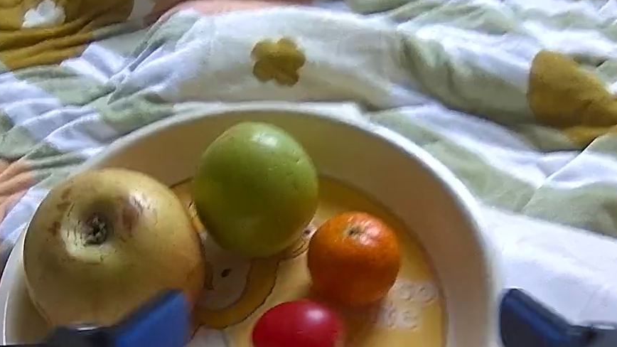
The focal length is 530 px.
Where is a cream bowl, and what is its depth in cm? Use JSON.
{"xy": [463, 224], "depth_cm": 20.5}
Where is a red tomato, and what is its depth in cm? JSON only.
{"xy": [300, 339], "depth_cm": 17.4}
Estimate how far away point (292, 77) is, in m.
0.600
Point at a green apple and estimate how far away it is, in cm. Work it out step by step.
Position in the image: (257, 188)
Edges: (217, 243), (292, 136)
Apparent size = √((292 - 217)² + (243 - 136)²) = 131 px
True size ≈ 5.2 cm
Distance from the camera = focal length · true size / apparent size = 530 · 5.2 / 131 = 21.0 cm
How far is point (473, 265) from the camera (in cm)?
19.6
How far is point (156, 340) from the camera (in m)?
0.114
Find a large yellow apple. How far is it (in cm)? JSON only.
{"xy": [111, 249], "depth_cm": 16.2}
